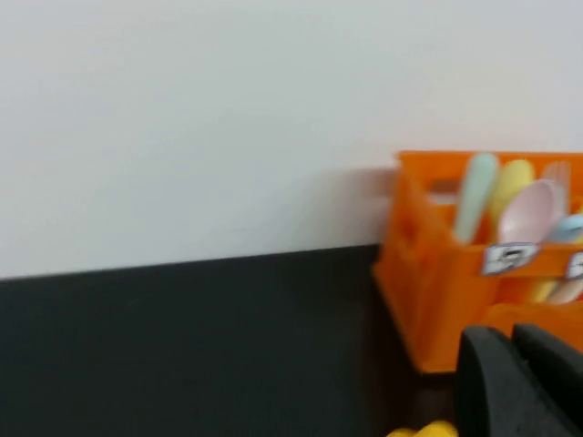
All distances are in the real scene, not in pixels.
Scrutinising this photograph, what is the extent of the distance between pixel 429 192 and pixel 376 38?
0.15m

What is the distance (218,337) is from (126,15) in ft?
0.84

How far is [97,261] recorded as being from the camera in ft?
1.64

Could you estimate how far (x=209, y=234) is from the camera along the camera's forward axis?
1.695 ft

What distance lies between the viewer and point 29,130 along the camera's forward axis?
42.7cm

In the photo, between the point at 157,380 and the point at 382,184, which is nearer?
the point at 157,380

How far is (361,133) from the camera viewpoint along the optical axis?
0.50 meters

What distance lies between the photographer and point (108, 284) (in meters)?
0.49

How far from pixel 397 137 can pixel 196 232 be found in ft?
0.69

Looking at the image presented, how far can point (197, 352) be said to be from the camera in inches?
17.01

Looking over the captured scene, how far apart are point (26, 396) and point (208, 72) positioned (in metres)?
0.28

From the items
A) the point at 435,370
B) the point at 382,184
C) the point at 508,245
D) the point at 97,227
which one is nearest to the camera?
the point at 508,245

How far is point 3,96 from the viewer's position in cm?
40.9

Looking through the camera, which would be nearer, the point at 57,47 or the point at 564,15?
the point at 57,47

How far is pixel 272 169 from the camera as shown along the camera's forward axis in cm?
49.9

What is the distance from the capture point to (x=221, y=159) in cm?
48.1

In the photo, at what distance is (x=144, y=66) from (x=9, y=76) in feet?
0.32

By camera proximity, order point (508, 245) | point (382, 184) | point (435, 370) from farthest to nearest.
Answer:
point (382, 184)
point (435, 370)
point (508, 245)

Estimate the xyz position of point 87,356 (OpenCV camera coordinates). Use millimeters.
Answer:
(-157, 105, 422)

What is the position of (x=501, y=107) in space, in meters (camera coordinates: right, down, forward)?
(0.201, -0.109, 0.530)

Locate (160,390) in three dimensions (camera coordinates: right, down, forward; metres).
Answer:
(-0.096, 0.124, 0.401)

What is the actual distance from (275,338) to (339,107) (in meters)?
0.21

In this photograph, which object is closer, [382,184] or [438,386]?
[438,386]
